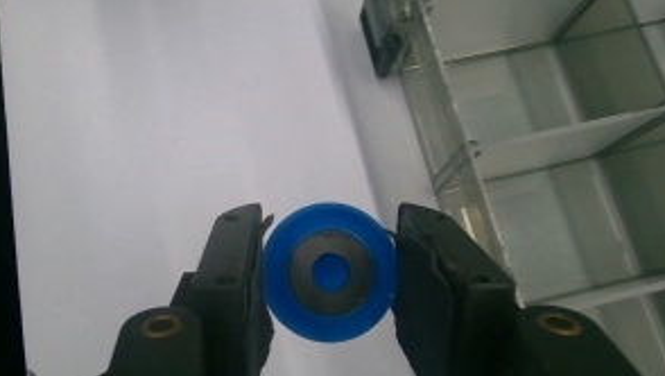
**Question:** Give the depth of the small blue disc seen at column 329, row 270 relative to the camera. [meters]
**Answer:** About 0.091 meters

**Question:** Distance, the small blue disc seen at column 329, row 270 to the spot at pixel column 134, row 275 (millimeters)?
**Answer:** About 101 millimeters

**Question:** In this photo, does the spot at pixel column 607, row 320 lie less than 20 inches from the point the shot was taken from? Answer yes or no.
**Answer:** Yes

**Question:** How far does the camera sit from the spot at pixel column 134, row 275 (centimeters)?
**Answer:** About 16.4 centimeters

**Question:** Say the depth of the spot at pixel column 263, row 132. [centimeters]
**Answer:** About 18.4 centimeters

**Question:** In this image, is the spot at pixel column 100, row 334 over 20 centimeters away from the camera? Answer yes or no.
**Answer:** No

